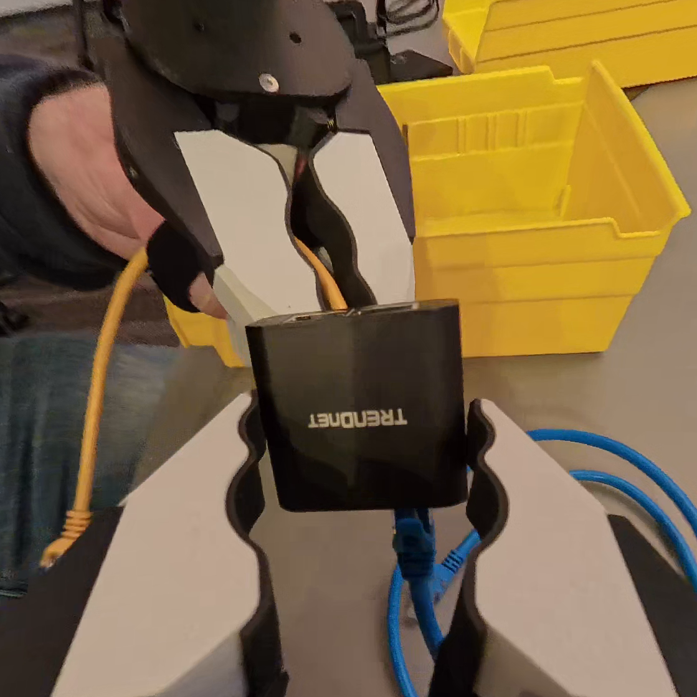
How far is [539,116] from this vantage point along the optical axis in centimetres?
43.0

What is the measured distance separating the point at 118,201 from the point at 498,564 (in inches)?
7.31

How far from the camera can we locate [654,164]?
294 millimetres

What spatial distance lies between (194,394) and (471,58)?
0.503 m

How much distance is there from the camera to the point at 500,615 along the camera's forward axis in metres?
0.065

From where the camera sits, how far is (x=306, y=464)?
128 mm

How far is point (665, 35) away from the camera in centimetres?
60.6

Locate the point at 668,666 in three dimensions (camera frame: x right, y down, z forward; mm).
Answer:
(42, 42, 57)

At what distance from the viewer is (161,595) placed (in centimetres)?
7.0

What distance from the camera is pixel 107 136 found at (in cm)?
20.1

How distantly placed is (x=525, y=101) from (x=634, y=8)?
0.900ft

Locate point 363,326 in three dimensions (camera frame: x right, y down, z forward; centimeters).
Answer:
(0.4, -0.4, 13.0)

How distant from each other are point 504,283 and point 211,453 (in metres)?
0.233

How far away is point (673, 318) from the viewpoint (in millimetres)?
352

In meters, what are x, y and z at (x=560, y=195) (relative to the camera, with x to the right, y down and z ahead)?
(0.182, -0.122, 0.458)

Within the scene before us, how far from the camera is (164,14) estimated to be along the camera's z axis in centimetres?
16.9
